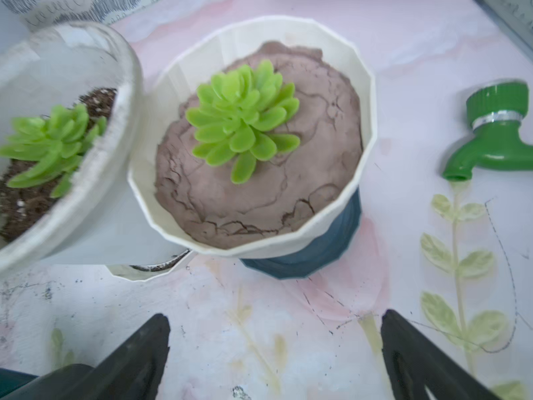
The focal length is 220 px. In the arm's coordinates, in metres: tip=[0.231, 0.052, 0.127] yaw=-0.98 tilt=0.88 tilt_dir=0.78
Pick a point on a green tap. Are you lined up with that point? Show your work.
Green tap: at (498, 104)
Spot straight below the gripper: (301, 309)
Error right in the picture ≈ 0.175 m
Error up in the picture ≈ 0.149 m
Picture right, in the arm's axes = (cos(yaw), sin(yaw)) = (cos(-0.98), sin(-0.98)) = (0.557, -0.830)
Picture up, in the arm's axes = (-sin(yaw), cos(yaw)) = (0.830, 0.557)
Move = error right × picture right + error up × picture up = 0.175 × (0.557, -0.830) + 0.149 × (0.830, 0.557) = (0.221, -0.062) m
Target = tip + move = (0.231, 0.052) + (0.221, -0.062) = (0.452, -0.010) m
Length of the move = √(0.221² + (-0.062)²) = 0.230 m
Lined up (within 0.02 m)? 0.230 ≥ 0.02, so no
